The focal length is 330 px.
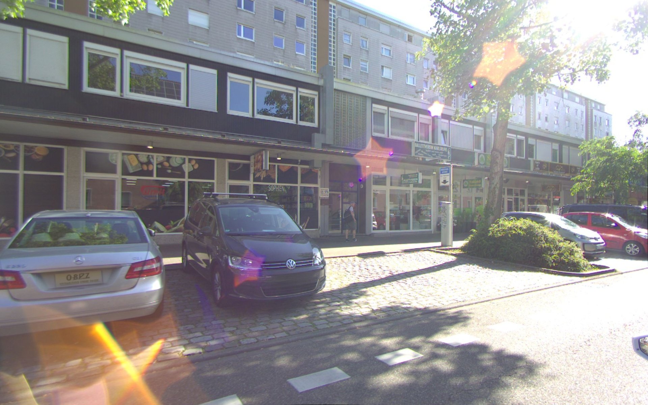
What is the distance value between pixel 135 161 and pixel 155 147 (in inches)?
30.8

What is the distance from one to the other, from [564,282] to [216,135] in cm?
1015

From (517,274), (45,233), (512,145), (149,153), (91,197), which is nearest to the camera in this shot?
(45,233)

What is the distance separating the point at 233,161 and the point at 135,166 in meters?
3.38

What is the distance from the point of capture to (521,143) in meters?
23.9

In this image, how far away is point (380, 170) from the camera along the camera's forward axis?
17143mm

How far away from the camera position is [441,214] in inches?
529

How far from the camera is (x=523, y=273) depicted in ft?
26.0

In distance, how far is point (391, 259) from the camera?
948 cm

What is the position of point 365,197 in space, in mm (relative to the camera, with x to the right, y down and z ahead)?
(1943, -375, 16566)

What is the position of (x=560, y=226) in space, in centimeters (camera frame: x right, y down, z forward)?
(826, 73, 1172)

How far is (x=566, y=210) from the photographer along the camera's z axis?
47.1 feet

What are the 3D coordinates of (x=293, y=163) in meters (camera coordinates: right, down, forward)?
(-1.45, -1.75, 14.56)

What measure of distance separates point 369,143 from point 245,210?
9.46 m

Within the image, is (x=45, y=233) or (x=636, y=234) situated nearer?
(x=45, y=233)

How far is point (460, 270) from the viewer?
27.4ft

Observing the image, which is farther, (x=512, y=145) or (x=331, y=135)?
(x=512, y=145)

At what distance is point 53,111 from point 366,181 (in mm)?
12268

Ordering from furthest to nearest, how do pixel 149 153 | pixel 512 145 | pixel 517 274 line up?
pixel 512 145, pixel 149 153, pixel 517 274

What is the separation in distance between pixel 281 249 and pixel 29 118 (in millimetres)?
8558

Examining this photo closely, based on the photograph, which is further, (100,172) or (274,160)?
(274,160)

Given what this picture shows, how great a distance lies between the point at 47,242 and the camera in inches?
146

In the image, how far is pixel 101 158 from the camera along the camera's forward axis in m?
10.9
